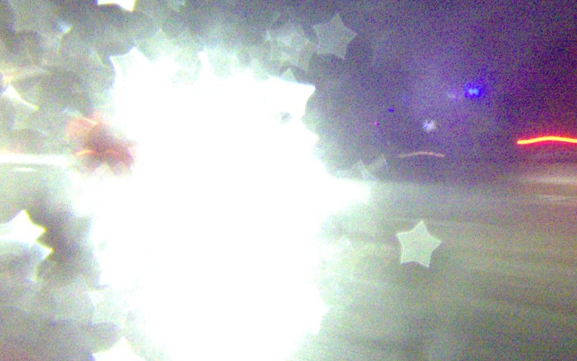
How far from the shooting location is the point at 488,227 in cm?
1009

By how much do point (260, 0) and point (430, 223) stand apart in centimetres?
895

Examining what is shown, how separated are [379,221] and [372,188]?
6540 millimetres

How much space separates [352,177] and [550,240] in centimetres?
980

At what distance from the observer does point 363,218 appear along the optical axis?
11.7 metres

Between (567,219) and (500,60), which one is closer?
(567,219)

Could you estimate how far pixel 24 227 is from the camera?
11.6 meters

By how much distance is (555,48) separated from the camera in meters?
56.6

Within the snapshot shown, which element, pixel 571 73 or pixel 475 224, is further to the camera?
pixel 571 73

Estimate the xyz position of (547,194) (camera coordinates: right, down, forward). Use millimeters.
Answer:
(4449, 221, 10779)

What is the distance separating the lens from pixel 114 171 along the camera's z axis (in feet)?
40.2

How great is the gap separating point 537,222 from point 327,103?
47.5 meters

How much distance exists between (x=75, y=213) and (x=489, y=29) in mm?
71868

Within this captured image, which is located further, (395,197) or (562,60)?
(562,60)

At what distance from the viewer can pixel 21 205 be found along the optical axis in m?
15.6

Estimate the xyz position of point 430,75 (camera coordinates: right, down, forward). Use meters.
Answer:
(16.56, -11.80, 72.68)

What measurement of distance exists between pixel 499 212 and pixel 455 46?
64760mm

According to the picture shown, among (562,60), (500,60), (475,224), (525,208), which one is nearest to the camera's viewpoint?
(475,224)

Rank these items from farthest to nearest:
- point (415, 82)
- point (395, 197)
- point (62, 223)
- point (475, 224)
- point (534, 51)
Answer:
point (415, 82), point (534, 51), point (395, 197), point (62, 223), point (475, 224)

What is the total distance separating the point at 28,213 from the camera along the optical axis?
13.8 metres

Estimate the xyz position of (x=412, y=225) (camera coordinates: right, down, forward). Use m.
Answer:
(2.04, 0.71, 10.43)

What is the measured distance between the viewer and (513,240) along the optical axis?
11043 millimetres

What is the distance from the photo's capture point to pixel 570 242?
849 centimetres
